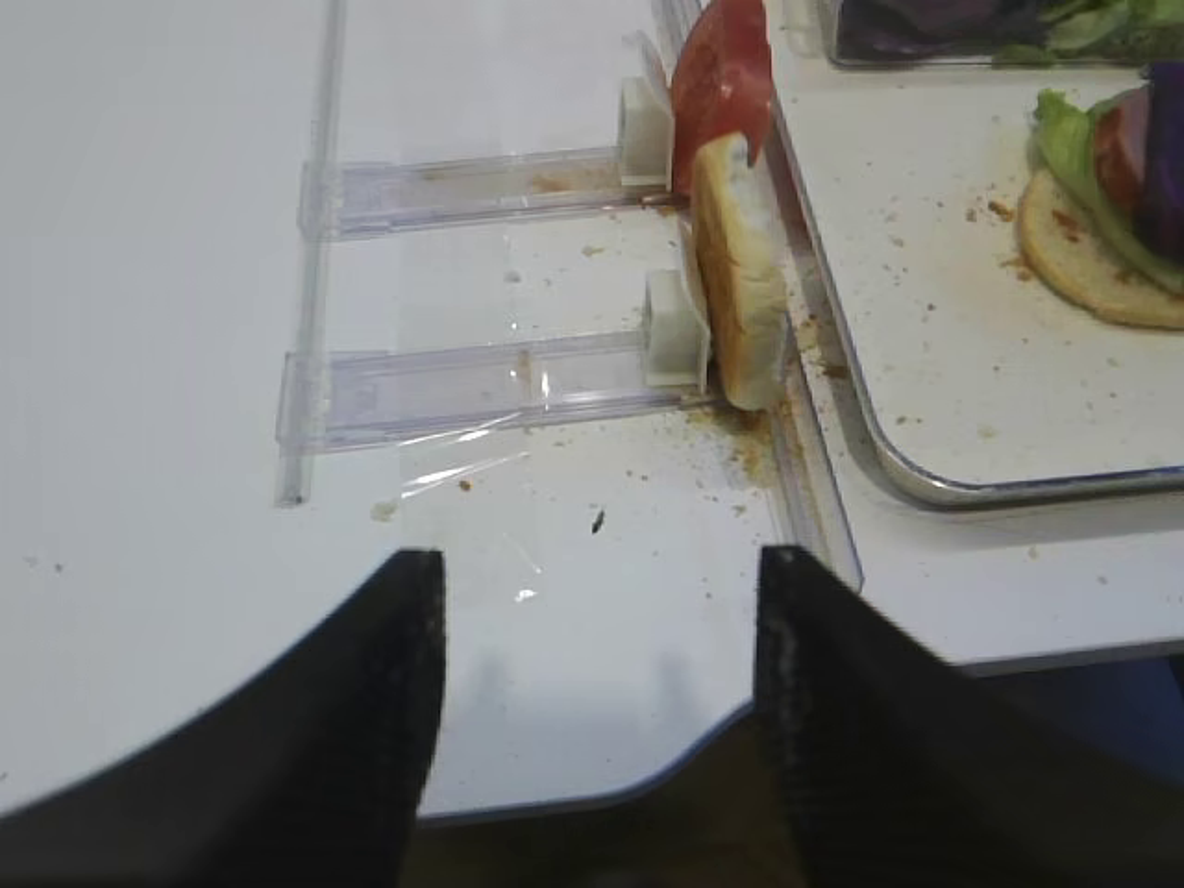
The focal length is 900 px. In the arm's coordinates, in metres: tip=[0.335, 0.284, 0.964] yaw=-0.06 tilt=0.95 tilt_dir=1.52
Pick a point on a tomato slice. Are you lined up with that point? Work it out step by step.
Tomato slice: at (722, 91)
Where the gripper would land if lowered straight down: (603, 817)
Error right in the picture ≈ 0.049 m
Error up in the picture ≈ 0.236 m
Picture right, in the arm's axes = (cos(yaw), sin(yaw)) = (cos(-0.06), sin(-0.06)) = (0.998, -0.060)
Picture up, in the arm's axes = (-sin(yaw), cos(yaw)) = (0.060, 0.998)
Move = error right × picture right + error up × picture up = 0.049 × (0.998, -0.060) + 0.236 × (0.060, 0.998) = (0.063, 0.233) m
Target = tip + move = (0.335, 0.284) + (0.063, 0.233) = (0.398, 0.517) m
Distance to move = √(0.063² + 0.233²) = 0.241 m
Lined up (within 0.02 m)? 0.241 ≥ 0.02, so no
